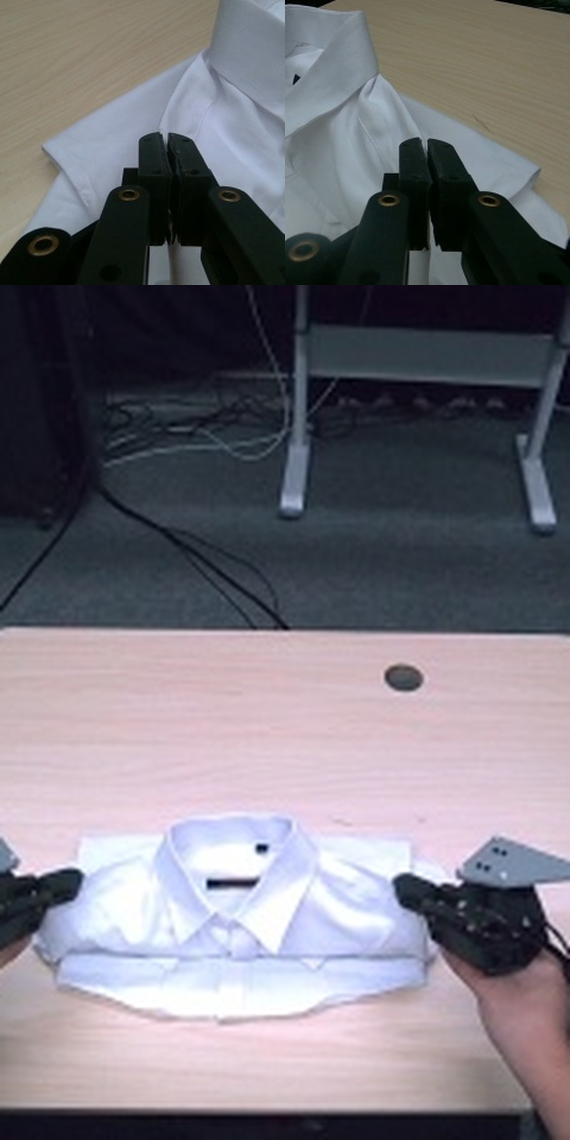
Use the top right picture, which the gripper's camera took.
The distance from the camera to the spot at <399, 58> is 36.6 centimeters.
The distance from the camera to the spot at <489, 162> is 23.3 centimeters.
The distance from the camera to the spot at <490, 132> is 26.3 centimeters.
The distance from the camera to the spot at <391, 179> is 8.9 centimeters.
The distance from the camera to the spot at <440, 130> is 26.5 centimeters.
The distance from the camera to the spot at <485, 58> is 35.7 centimeters.
